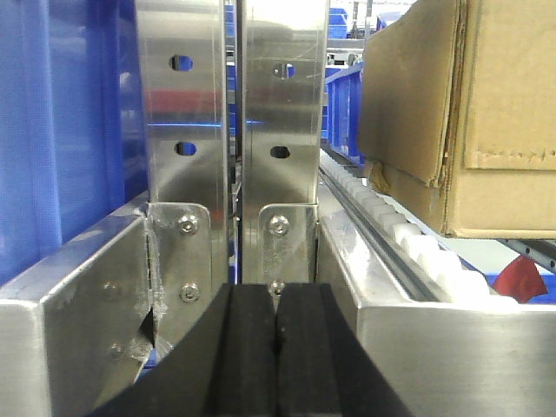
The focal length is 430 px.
Along the camera's viewing axis, the spot at pixel column 219, row 307 is 4 in out.
Between the spot at pixel column 326, row 304 and the spot at pixel column 397, row 169, the one more in the foreground is the spot at pixel column 326, row 304.
From the viewpoint of this photo, the spot at pixel column 41, row 179 is 8 in away.
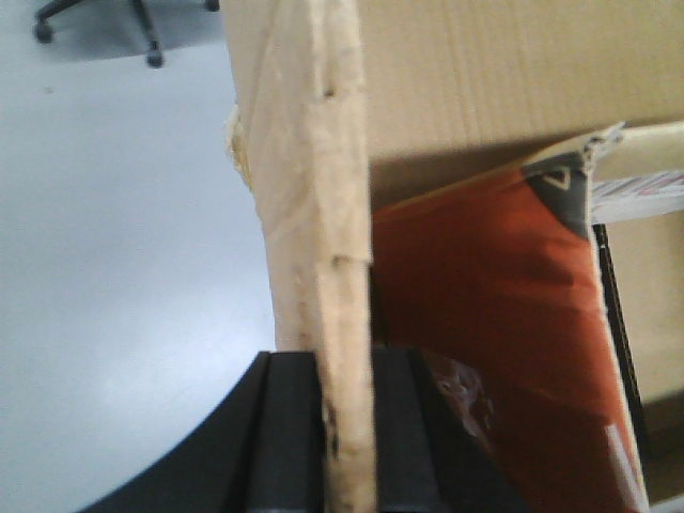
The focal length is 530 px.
Along the camera's viewing axis, the spot at pixel column 197, row 369 is 41 in out.
Between the spot at pixel column 301, row 145 and the spot at pixel column 672, row 405, the one more in the foreground is the spot at pixel column 301, row 145.
From the viewpoint of this photo, the spot at pixel column 460, row 31 is 11 in away.
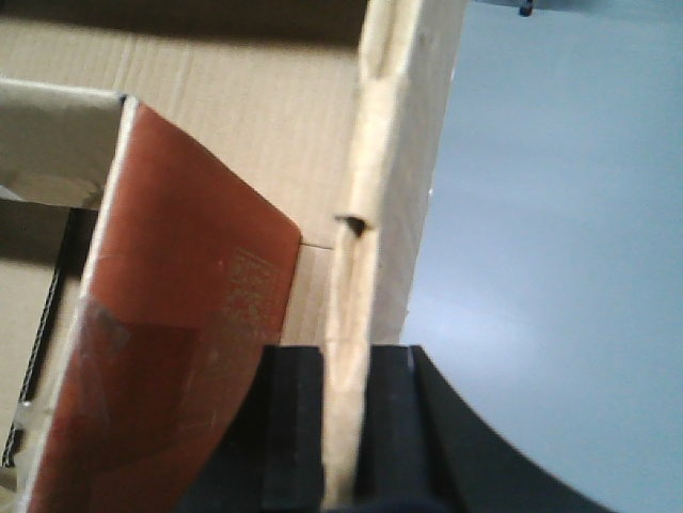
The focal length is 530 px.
Along the camera's viewing axis, the spot at pixel column 232, row 426 is 4 in out.
Between the spot at pixel column 90, row 394 and the spot at pixel column 376, row 384, the one more in the foreground is the spot at pixel column 376, row 384.
From the viewpoint of this photo, the spot at pixel column 506, row 335 is 41 in away.
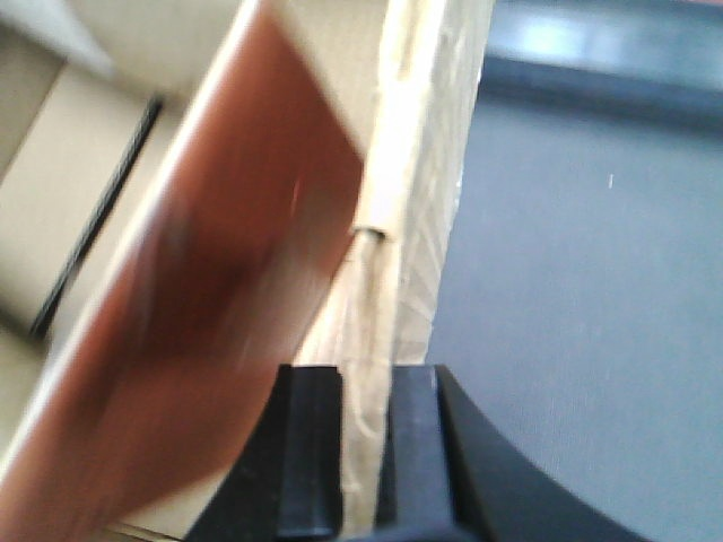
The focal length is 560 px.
Along the camera's viewing axis, the spot at pixel column 287, row 325 is 9 in out.
Between the spot at pixel column 447, row 97 and the spot at pixel column 157, row 45, the one more in the foreground is the spot at pixel column 447, row 97.
From the viewpoint of this photo, the spot at pixel column 694, row 128 is 29 in away.
